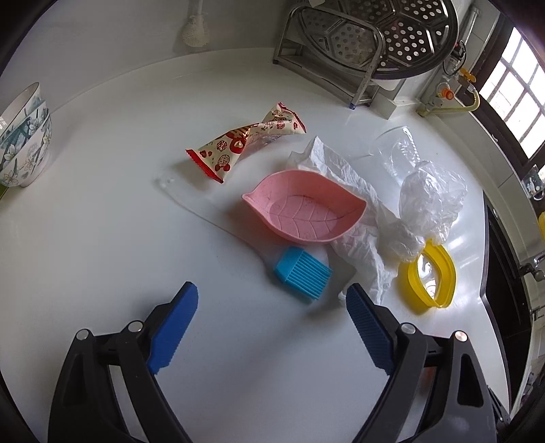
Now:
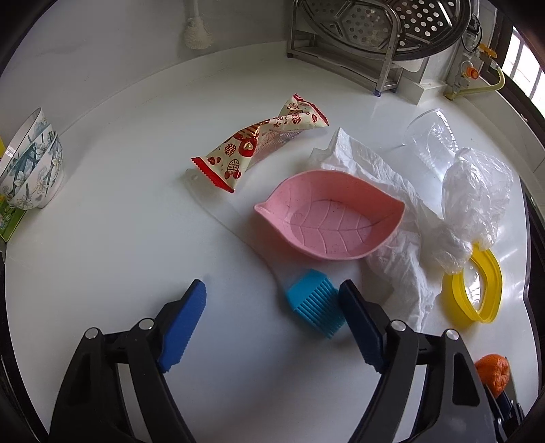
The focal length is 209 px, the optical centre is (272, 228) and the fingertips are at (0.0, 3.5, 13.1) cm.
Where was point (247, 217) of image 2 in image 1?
[234, 204]
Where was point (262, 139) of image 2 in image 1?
[249, 139]
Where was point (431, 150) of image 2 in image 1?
[394, 161]
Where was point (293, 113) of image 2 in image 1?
[277, 120]
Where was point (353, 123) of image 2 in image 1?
[327, 132]
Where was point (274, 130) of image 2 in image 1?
[260, 132]
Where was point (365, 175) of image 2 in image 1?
[334, 177]
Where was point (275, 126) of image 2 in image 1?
[262, 130]
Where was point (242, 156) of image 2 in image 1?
[232, 152]
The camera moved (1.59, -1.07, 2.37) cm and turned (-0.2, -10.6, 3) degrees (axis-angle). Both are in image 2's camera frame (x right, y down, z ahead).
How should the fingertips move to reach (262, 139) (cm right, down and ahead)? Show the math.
Same point in image 1: (249, 139)
Lens distortion: small
Without the rotation = (249, 139) rotated by (0.2, 10.6, -3) degrees = (283, 139)
Shift in x = 283 - 262 = 21 px
Pixels from centre = 283 - 272 = 11 px
Depth = (focal length * move right - pixels from centre * move ahead) / shift = (209 * 1.59 - 11 * 2.37) / 21 = (332.31 - 26.07) / 21 = 306.24 / 21 = 14.6 cm
Right of the camera: about -0.7 cm
Down from the camera: about -6.6 cm
Offset = (right, down, depth) - fingertips = (-0.7, -6.6, 14.6) - (0.0, 3.5, 13.1) = (-0.7, -10.1, 1.5) cm
Between the fingers? no
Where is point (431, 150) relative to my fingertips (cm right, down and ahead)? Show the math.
Same point in image 1: (394, 161)
Lens distortion: too large to triangulate
Estimated depth: about 15.8 cm
Right of the camera: about 16.5 cm
Down from the camera: about -8.0 cm
Offset = (right, down, depth) - fingertips = (16.5, -8.0, 15.8) - (0.0, 3.5, 13.1) = (16.5, -11.5, 2.7) cm
Between the fingers? no
